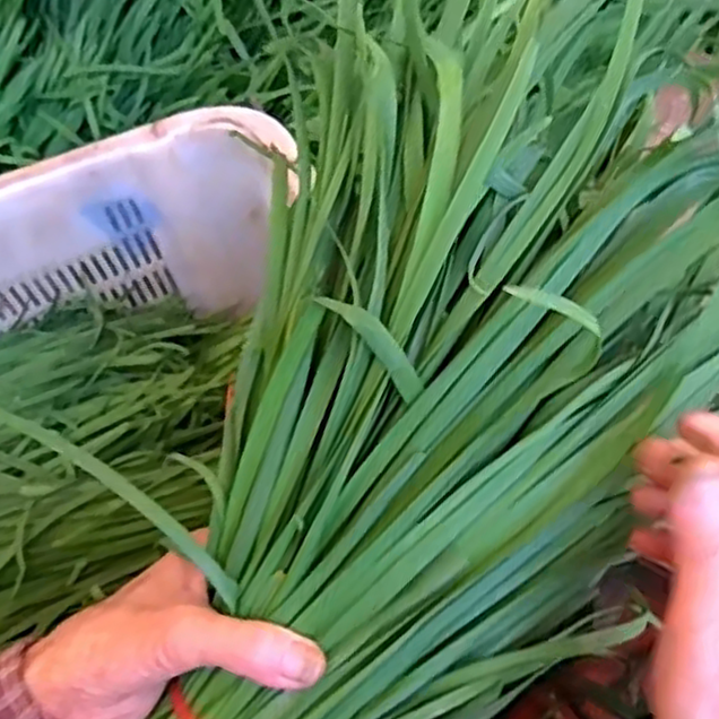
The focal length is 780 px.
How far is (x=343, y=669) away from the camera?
316mm

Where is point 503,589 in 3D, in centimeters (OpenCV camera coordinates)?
(6.2, 9.6, 31.8)

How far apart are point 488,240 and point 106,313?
22.65 inches

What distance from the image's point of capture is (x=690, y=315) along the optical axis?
11.80 inches

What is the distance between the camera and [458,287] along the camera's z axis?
30.5 cm

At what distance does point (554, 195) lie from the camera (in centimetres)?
29.1

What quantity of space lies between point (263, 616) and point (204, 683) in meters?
0.040

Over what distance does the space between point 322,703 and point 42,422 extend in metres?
0.495

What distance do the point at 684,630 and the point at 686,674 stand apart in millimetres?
14

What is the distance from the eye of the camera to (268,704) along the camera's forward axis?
318 millimetres

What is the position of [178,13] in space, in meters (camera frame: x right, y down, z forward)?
(-0.175, -0.347, 0.825)

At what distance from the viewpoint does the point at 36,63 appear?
0.779 metres

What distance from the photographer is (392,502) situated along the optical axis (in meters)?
0.308

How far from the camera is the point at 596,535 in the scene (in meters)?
0.330

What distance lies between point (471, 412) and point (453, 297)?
0.045 metres

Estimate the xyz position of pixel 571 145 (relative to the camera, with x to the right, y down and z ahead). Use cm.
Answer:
(8.2, -8.0, 29.0)

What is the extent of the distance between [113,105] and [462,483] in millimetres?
638

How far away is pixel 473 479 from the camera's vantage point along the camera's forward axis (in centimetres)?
30.8
